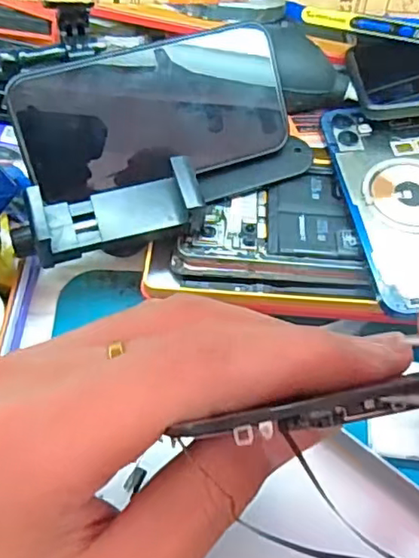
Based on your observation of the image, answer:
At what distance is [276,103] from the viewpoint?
12.78 inches

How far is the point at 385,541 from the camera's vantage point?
25.8cm

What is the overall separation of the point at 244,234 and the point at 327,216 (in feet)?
0.158

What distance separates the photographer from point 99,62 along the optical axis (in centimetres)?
29.7

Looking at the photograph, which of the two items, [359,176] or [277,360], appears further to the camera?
[359,176]

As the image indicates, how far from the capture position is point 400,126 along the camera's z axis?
0.346 metres

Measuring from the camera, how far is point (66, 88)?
291mm

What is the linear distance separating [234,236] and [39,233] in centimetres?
10.3

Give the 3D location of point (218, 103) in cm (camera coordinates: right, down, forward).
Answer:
(0.5, -9.8, 31.8)

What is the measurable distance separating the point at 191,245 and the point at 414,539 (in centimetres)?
17.3

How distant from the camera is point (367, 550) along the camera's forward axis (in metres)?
0.254

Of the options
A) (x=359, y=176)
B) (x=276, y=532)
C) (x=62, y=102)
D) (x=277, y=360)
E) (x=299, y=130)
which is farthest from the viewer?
(x=299, y=130)

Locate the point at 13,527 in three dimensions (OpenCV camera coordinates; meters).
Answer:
(-0.040, 0.050, 0.118)

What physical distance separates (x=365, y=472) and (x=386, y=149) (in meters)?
0.180

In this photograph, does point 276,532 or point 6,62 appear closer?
point 276,532

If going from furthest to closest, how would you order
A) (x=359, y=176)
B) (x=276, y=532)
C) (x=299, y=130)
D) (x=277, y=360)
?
(x=299, y=130) > (x=359, y=176) > (x=276, y=532) > (x=277, y=360)

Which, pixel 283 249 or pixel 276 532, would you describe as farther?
pixel 283 249

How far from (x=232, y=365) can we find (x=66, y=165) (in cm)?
21.1

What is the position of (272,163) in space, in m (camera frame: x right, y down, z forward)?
(0.037, -0.068, 0.336)

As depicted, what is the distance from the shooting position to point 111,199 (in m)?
0.294

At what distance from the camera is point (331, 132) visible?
34.0 centimetres

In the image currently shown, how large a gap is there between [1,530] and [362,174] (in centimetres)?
26.6

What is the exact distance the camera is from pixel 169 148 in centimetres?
31.3
